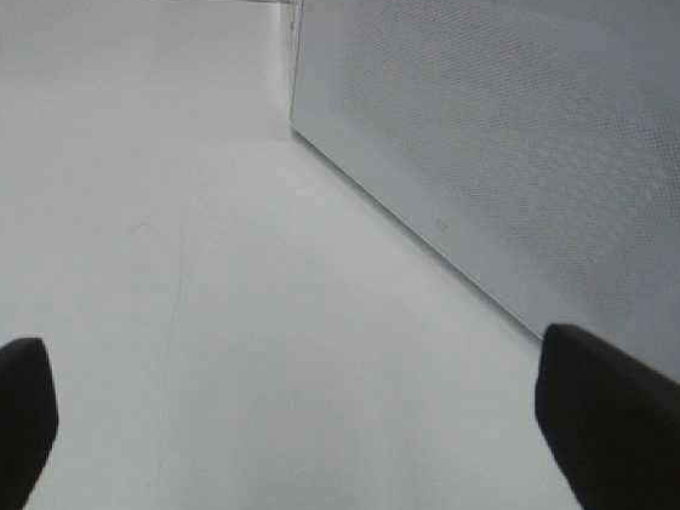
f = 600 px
lateral gap from the gripper to the white microwave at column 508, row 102: 13 centimeters to the right.
approach-axis distance from the fingertips to the white microwave: 26 centimeters.
Aim at the white microwave image vertical direction: Up.
